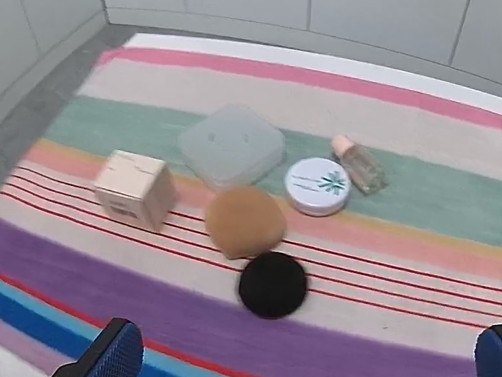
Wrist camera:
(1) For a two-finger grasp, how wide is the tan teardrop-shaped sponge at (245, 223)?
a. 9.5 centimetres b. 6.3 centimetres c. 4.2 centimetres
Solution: b
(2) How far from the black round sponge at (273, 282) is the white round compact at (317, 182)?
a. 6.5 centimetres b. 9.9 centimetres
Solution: b
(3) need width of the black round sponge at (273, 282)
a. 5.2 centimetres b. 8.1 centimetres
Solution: a
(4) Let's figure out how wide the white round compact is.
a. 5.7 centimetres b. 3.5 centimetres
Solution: a
